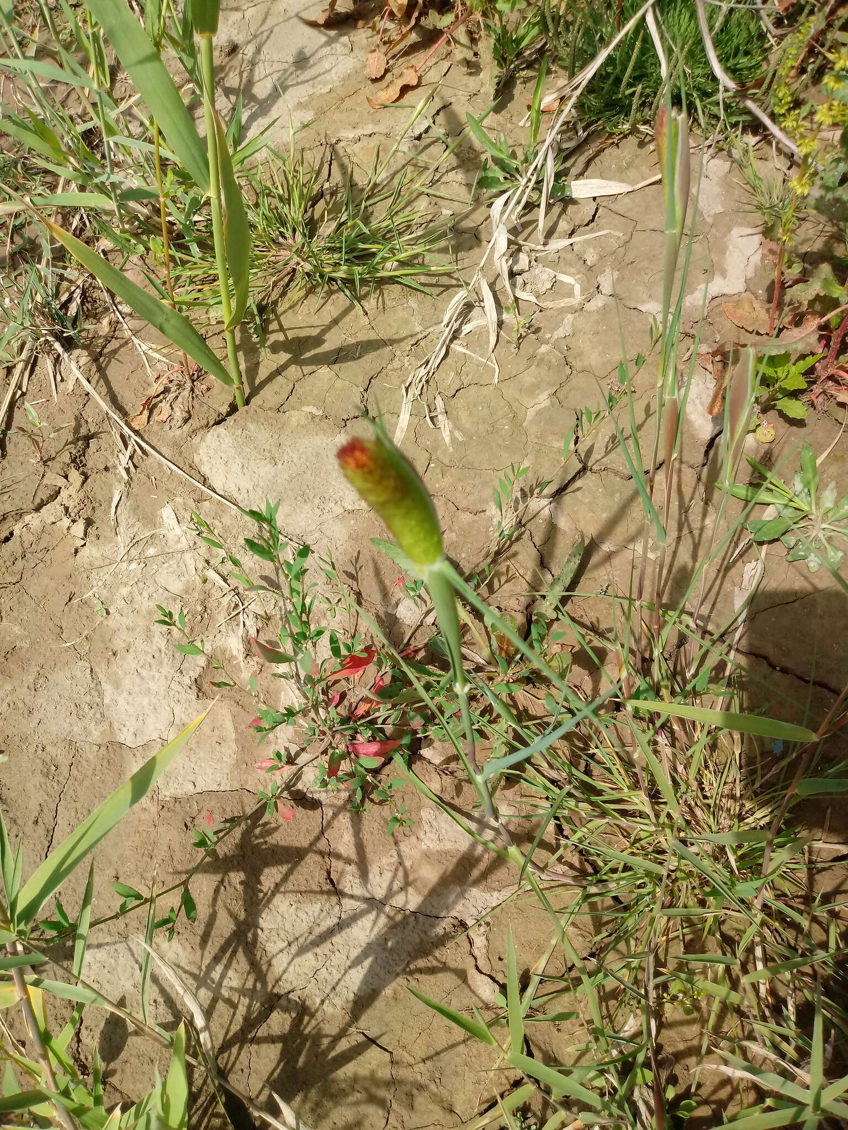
<question>For this photo, is the small plant with red leaves or the broad reed leaf @ (95,827) closer to the camera?</question>
<answer>the broad reed leaf</answer>
<question>the green grass blade @ (236,232) broader than 3 centimetres
Return a boolean.</question>
<answer>false</answer>
<question>How far is the broad reed leaf @ (95,827) to the green grass blade @ (236,232)? No need to be exact.</question>
<answer>28 centimetres</answer>
<question>From this vantage point, how far off is the clump of grass @ (319,235)? No need to be exact.</question>
<answer>53 centimetres</answer>
